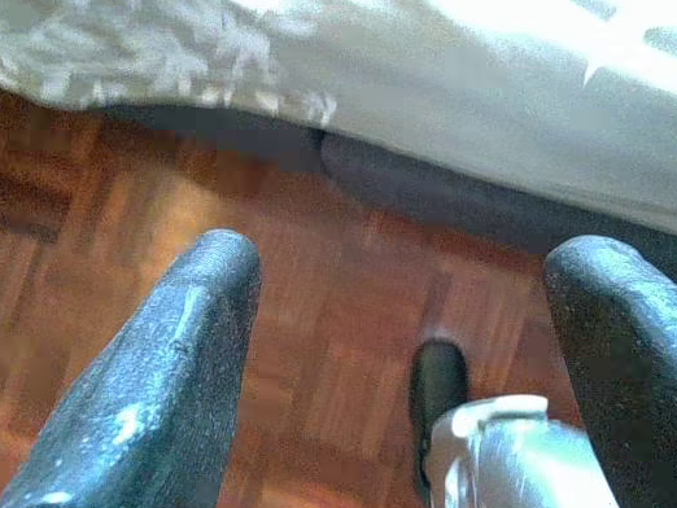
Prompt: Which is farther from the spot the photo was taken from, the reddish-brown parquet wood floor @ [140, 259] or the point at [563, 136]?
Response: the reddish-brown parquet wood floor @ [140, 259]

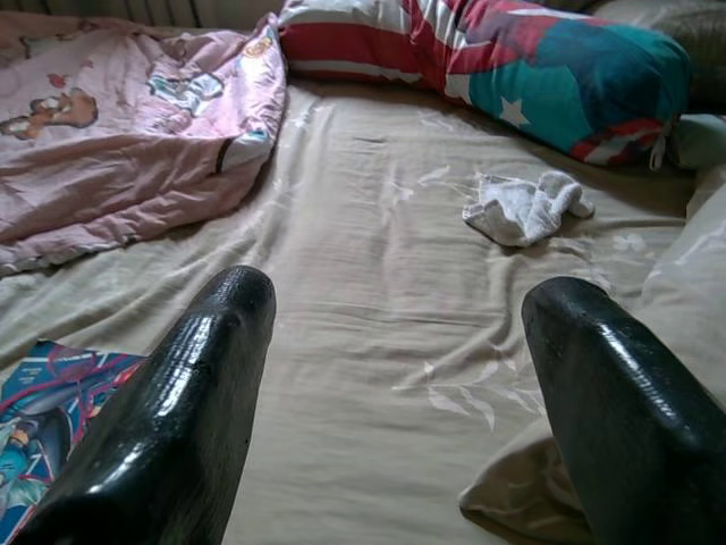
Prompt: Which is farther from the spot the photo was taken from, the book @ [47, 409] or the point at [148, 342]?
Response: the point at [148, 342]

